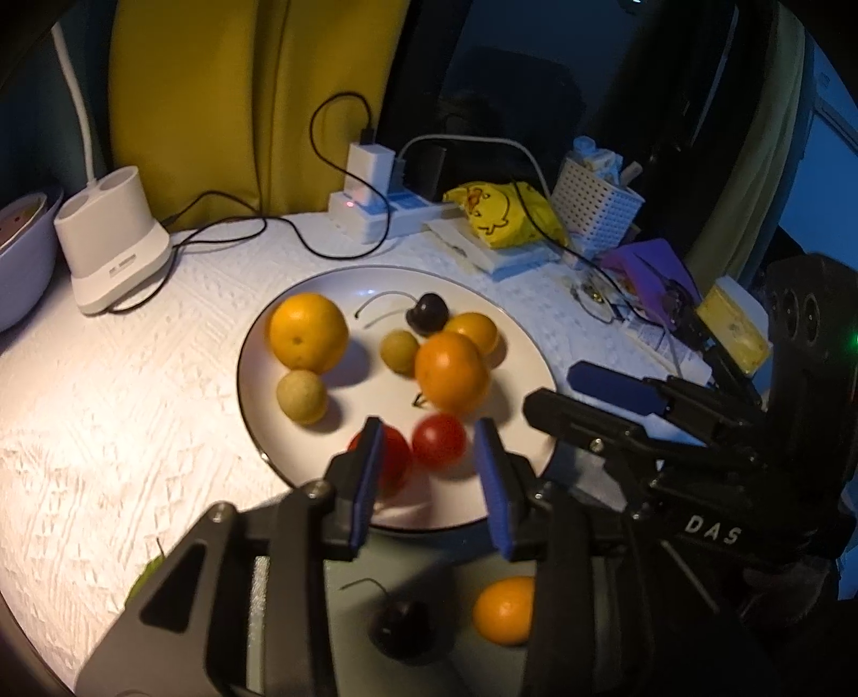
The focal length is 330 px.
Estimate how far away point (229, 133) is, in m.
0.202
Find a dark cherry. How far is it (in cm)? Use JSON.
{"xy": [427, 318], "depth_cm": 20.9}
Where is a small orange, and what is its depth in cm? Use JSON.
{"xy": [451, 371], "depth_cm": 15.5}
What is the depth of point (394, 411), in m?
0.178
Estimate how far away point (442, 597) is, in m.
0.118
